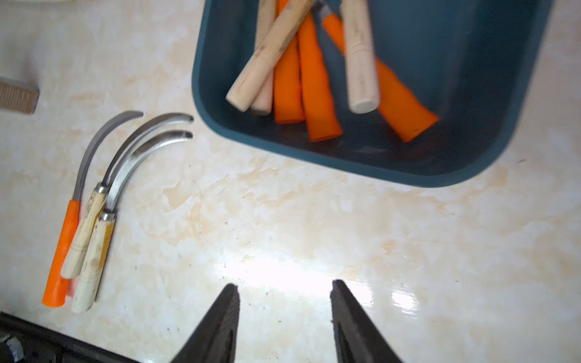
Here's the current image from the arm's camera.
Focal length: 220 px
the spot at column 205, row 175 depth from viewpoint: 11 inches
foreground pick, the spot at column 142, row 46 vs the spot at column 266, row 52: the spot at column 266, row 52
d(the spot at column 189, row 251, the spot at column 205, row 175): 4 inches
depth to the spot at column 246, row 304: 11 inches
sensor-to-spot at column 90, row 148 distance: 13 inches
